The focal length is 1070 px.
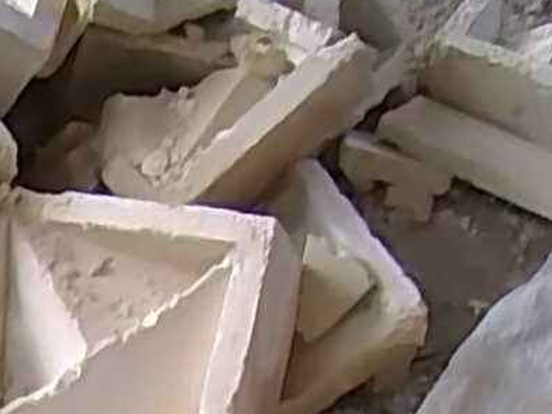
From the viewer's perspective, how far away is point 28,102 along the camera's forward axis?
870 mm

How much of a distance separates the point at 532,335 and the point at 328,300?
16.3 centimetres

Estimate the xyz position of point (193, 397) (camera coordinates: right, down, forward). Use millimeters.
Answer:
(-49, 114, 639)

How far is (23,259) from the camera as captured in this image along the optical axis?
0.675 meters

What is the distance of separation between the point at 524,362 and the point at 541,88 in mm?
275

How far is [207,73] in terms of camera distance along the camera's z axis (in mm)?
819

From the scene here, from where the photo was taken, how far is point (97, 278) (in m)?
0.673

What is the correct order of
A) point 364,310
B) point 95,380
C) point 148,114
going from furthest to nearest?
point 148,114 → point 364,310 → point 95,380

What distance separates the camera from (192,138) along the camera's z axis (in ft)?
2.534

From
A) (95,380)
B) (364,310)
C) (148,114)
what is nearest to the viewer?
(95,380)

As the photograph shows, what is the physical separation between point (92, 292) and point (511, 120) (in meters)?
0.446

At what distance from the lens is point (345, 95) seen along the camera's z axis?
77.0 cm

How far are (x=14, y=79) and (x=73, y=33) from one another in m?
0.068

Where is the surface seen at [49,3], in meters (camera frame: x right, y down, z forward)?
(-0.173, -0.156, 0.817)

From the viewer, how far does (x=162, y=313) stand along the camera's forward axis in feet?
2.132

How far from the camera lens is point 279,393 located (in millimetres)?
695

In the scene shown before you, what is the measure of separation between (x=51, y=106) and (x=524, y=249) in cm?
41.0

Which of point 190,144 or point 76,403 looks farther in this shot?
point 190,144

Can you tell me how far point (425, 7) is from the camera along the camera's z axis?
1.129 metres

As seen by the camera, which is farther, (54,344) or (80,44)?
(80,44)

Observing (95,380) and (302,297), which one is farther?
(302,297)

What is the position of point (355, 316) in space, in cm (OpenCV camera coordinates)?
(5.3, 7.3, 71.6)

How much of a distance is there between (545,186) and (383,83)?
20.0 cm
